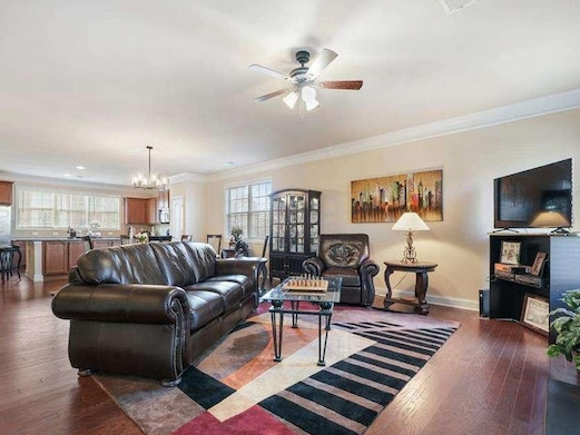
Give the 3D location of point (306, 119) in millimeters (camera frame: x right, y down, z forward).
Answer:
(237, -1341, 4252)

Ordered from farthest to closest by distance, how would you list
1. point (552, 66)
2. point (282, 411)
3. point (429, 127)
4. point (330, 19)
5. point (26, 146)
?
point (26, 146) > point (429, 127) > point (552, 66) > point (330, 19) > point (282, 411)

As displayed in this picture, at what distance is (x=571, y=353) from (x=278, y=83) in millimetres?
3345

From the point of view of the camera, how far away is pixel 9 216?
26.6ft

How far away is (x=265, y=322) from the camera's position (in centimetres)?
348

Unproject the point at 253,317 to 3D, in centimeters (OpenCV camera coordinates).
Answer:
(-44, 121, 368)

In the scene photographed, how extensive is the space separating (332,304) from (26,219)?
9.66 metres

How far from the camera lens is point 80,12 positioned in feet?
7.23

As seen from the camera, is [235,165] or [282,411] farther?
[235,165]

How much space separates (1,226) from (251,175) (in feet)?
21.3

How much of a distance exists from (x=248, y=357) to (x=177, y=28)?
262 centimetres

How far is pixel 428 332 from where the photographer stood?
3.14 meters

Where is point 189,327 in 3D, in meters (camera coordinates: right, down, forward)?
(-0.72, 0.80, 2.23)

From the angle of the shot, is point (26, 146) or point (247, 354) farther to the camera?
point (26, 146)

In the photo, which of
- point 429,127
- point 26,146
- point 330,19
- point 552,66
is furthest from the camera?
point 26,146

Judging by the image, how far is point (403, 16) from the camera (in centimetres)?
217

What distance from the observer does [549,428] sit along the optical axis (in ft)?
4.93

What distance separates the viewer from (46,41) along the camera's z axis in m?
2.52

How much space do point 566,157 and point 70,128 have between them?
6.48 meters

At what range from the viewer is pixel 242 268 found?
149 inches

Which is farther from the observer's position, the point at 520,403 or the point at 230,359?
the point at 230,359

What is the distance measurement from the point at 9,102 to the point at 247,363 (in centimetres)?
405

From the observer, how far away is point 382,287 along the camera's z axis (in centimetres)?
495
